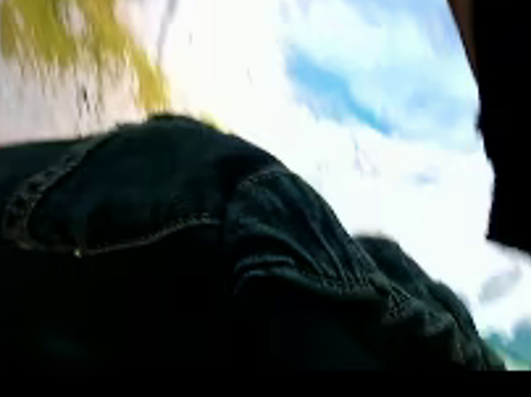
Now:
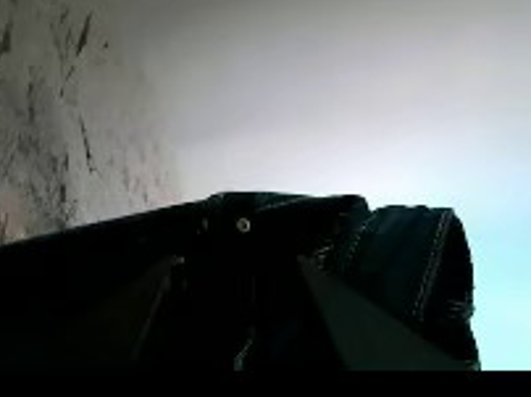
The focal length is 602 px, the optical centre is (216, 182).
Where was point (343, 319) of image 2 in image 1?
on the gripper
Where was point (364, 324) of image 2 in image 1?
on the gripper
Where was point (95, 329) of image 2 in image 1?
on the gripper
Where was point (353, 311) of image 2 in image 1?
on the gripper
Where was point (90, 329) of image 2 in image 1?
on the gripper
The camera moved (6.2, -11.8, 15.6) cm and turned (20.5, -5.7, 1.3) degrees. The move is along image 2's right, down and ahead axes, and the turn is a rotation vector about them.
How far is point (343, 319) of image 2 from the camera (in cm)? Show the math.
Match in image 1: it moves with the camera, so can't triangulate
Depth ≈ 15.1 cm
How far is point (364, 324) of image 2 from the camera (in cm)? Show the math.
Match in image 1: it moves with the camera, so can't triangulate
Depth ≈ 14.6 cm
